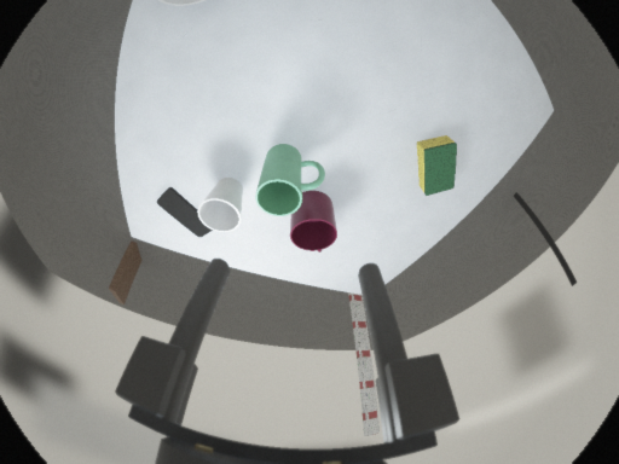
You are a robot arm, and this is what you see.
The sponge @ column 437, row 164 is farther from the camera than the mug @ column 288, row 172 by 0.048 m.
The camera sees pixel column 328, row 184 at a depth of 0.415 m.
The phone @ column 183, row 212 is farther from the camera than pixel column 403, row 157 by 0.069 m.
The depth of the cup @ column 223, row 212 is 0.407 m.
